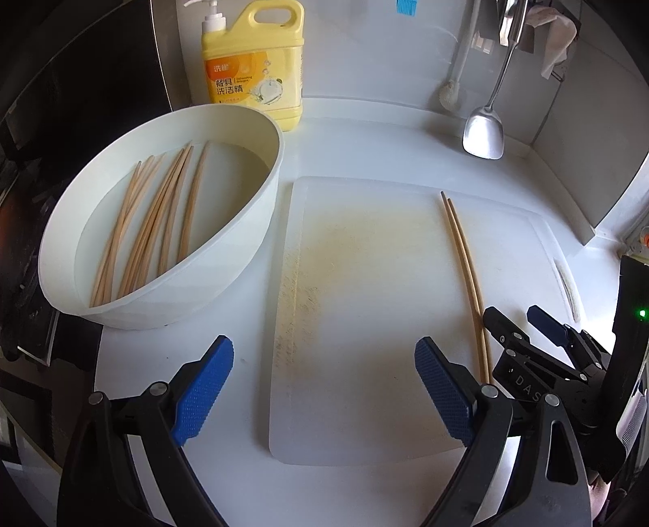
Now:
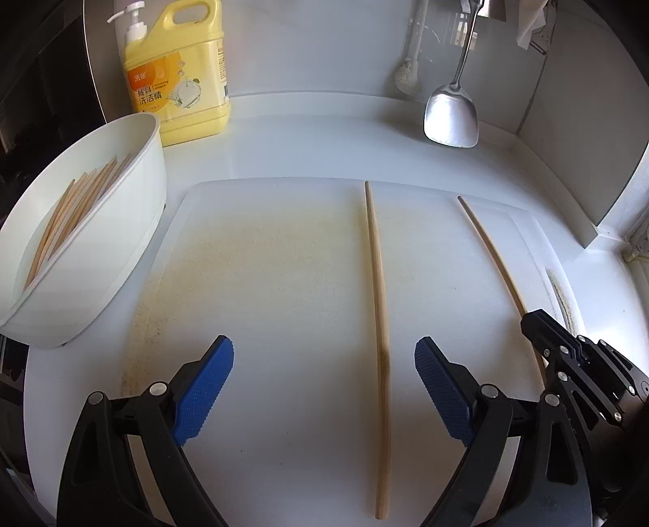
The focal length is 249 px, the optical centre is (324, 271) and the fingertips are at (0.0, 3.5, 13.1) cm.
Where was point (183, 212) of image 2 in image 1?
[299, 201]
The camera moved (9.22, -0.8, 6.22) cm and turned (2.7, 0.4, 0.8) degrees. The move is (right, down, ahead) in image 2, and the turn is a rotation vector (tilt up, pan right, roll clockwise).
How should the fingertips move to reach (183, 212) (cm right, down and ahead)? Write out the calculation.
Match in image 1: (299, 201)
Lens distortion: too large to triangulate
Depth by eye ~ 18.5 cm
Right of the camera ~ -12.1 cm
Down from the camera ~ -5.0 cm
Offset = (right, down, depth) - fingertips = (-12.1, -5.0, 18.5) - (0.0, 3.5, 13.1) = (-12.1, -8.5, 5.4) cm
Between the fingers? no
